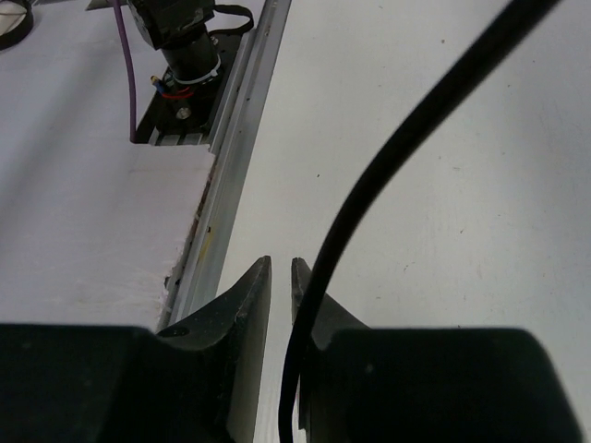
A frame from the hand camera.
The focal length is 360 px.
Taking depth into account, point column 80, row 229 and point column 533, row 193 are 434 mm apart.
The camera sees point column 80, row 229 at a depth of 378 mm.
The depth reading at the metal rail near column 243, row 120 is 443 mm.
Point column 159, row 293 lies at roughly 315 mm from the camera.
